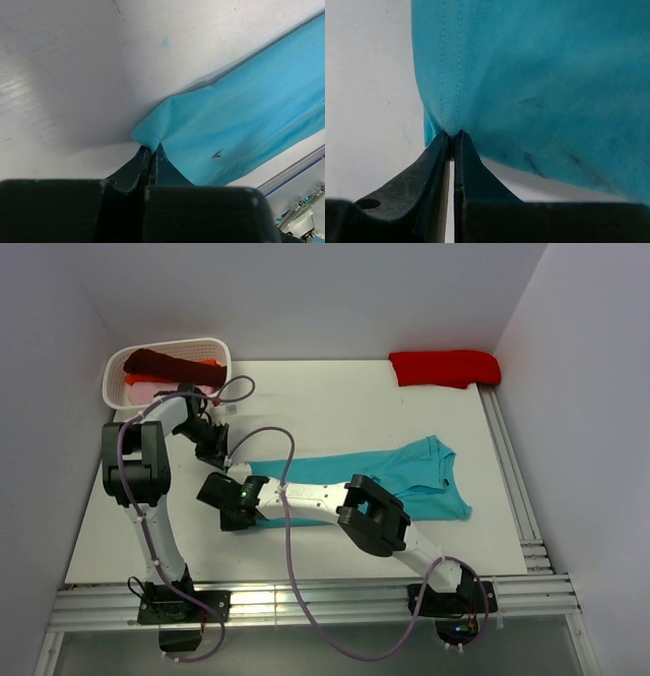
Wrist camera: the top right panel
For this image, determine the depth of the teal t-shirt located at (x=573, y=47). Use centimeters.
Approximately 11.4 cm.
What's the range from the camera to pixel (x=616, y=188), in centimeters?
Depth: 13.6 cm.
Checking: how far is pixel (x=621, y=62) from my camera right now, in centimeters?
It's roughly 11.4 cm from the lens.
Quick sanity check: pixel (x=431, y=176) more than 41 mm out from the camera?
Yes.
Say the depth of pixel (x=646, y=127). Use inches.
The camera is 4.8 in from pixel (x=646, y=127).
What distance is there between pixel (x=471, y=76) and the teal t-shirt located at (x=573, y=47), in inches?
~1.6 in
